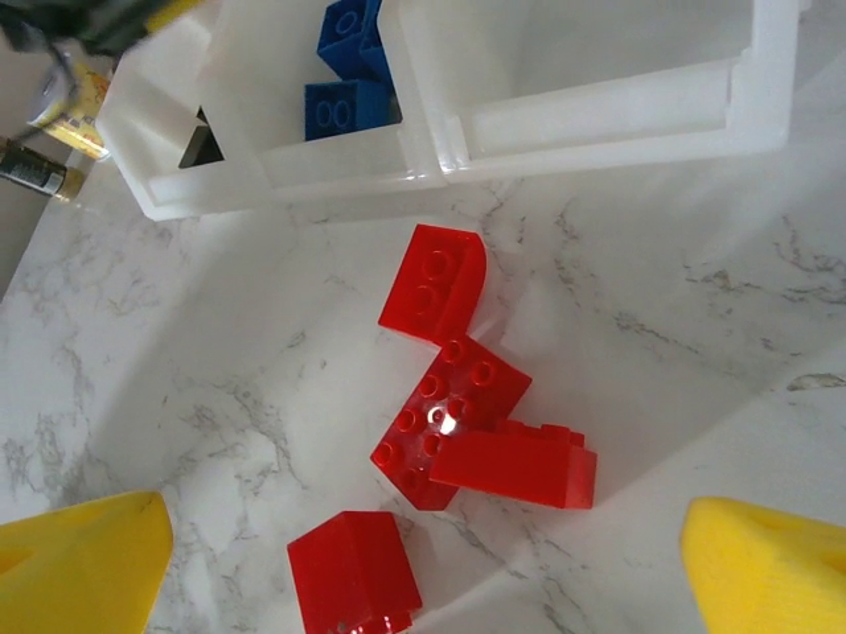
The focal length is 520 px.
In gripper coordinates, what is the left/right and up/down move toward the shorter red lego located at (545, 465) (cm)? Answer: Shift 3.6 centimetres to the right and 3.5 centimetres down.
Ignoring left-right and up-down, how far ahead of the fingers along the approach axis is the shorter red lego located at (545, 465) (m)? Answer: Roughly 0.057 metres ahead of the tips.
